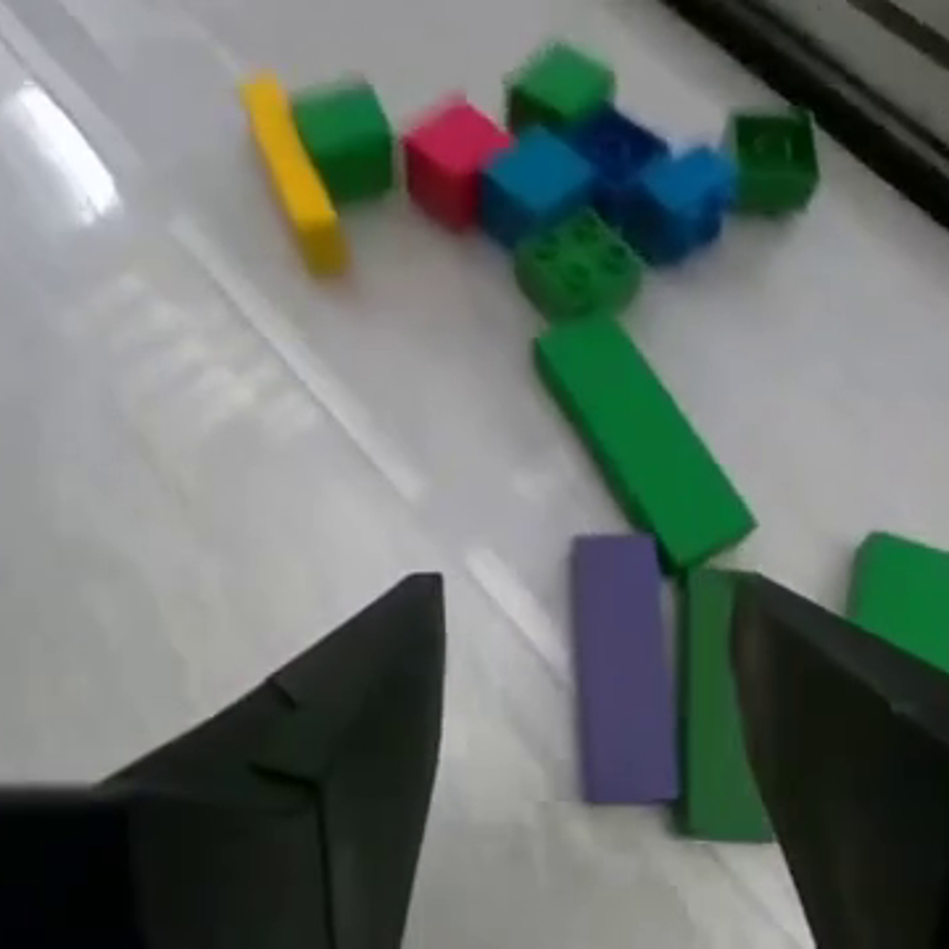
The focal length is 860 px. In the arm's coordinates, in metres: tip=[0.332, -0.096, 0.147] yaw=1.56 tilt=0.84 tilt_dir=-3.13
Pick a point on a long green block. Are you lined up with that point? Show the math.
Long green block: at (670, 486)
Spot straight below the gripper: (555, 781)
Offset right in the image ≈ 0.036 m
Offset up in the image ≈ 0.085 m
Image right, in the arm's axes = (cos(yaw), sin(yaw)) = (cos(1.56), sin(1.56)) = (0.011, 1.000)
Image up, in the arm's axes = (-sin(yaw), cos(yaw)) = (-1.000, 0.011)
Move = offset right × image right + offset up × image up = 0.036 × (0.011, 1.000) + 0.085 × (-1.000, 0.011) = (-0.085, 0.037) m
New position = tip + move = (0.332, -0.096) + (-0.085, 0.037) = (0.247, -0.059) m
Length of the move = √((-0.085)² + 0.037²) = 0.093 m
Lined up (within 0.02 m)? 0.093 ≥ 0.02, so no
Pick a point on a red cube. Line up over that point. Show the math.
Red cube: at (452, 143)
Spot straight below the gripper: (555, 781)
Offset right in the image ≈ -0.034 m
Offset up in the image ≈ 0.209 m
Image right, in the arm's axes = (cos(yaw), sin(yaw)) = (cos(1.56), sin(1.56)) = (0.011, 1.000)
Image up, in the arm's axes = (-sin(yaw), cos(yaw)) = (-1.000, 0.011)
Move = offset right × image right + offset up × image up = -0.034 × (0.011, 1.000) + 0.209 × (-1.000, 0.011) = (-0.209, -0.032) m
New position = tip + move = (0.332, -0.096) + (-0.209, -0.032) = (0.123, -0.128) m
Length of the move = √((-0.209)² + (-0.032)²) = 0.211 m
Lined up before the move (within 0.02 m)? 0.211 ≥ 0.02, so no
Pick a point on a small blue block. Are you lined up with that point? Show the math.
Small blue block: at (541, 180)
Spot straight below the gripper: (555, 781)
Offset right in the image ≈ -0.003 m
Offset up in the image ≈ 0.192 m
Image right, in the arm's axes = (cos(yaw), sin(yaw)) = (cos(1.56), sin(1.56)) = (0.011, 1.000)
Image up, in the arm's axes = (-sin(yaw), cos(yaw)) = (-1.000, 0.011)
Move = offset right × image right + offset up × image up = -0.003 × (0.011, 1.000) + 0.192 × (-1.000, 0.011) = (-0.192, -0.001) m
New position = tip + move = (0.332, -0.096) + (-0.192, -0.001) = (0.140, -0.097) m
Length of the move = √((-0.192)² + (-0.001)²) = 0.192 m
Lined up (within 0.02 m)? 0.192 ≥ 0.02, so no
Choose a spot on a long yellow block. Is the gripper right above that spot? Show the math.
Long yellow block: at (293, 180)
Spot straight below the gripper: (555, 781)
Offset right in the image ≈ -0.089 m
Offset up in the image ≈ 0.193 m
Image right, in the arm's axes = (cos(yaw), sin(yaw)) = (cos(1.56), sin(1.56)) = (0.011, 1.000)
Image up, in the arm's axes = (-sin(yaw), cos(yaw)) = (-1.000, 0.011)
Move = offset right × image right + offset up × image up = -0.089 × (0.011, 1.000) + 0.193 × (-1.000, 0.011) = (-0.194, -0.087) m
New position = tip + move = (0.332, -0.096) + (-0.194, -0.087) = (0.138, -0.183) m
Length of the move = √((-0.194)² + (-0.087)²) = 0.213 m
Lined up (within 0.02 m)? 0.213 ≥ 0.02, so no
